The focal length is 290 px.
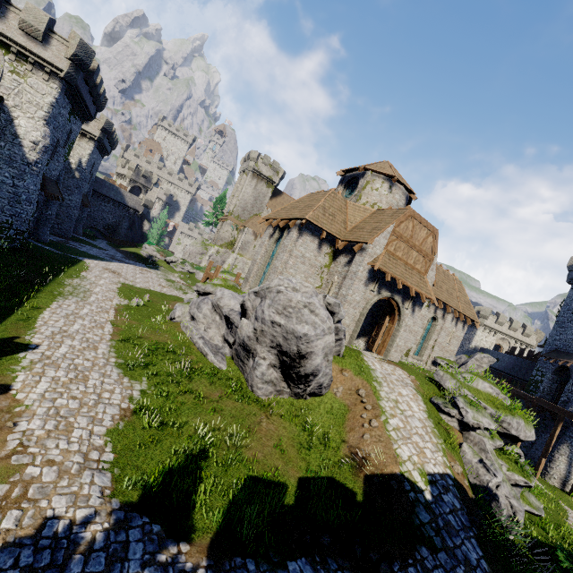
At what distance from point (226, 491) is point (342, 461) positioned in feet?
14.6

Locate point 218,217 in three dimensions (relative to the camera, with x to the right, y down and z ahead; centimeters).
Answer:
(-1581, -1601, 6612)

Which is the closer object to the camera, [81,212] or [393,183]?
[393,183]

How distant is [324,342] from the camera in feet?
38.3

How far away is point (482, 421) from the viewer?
13711mm

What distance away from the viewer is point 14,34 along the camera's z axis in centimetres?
2023

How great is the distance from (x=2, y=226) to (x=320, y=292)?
2466 cm

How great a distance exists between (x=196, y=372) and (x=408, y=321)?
13.8m

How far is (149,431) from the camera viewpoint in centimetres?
917

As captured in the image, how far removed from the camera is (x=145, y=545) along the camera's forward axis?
5.79 meters

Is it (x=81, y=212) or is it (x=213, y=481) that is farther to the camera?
(x=81, y=212)

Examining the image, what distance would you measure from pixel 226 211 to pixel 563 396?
58.1m

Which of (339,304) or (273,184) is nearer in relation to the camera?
(339,304)

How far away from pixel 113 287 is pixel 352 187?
67.8 feet

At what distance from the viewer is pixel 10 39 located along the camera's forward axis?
20203 millimetres

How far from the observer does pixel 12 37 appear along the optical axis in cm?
2022

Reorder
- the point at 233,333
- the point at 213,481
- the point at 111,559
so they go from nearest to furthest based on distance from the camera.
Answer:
1. the point at 111,559
2. the point at 213,481
3. the point at 233,333

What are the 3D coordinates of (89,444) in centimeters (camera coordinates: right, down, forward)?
(-526, 423, 766)

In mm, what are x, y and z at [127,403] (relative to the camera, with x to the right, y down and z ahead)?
(-5504, 4046, 9922)

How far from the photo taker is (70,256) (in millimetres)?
28594

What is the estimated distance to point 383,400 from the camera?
1284 cm

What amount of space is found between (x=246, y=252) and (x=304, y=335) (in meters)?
47.4

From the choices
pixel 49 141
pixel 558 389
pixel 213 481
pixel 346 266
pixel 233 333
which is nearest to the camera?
pixel 213 481
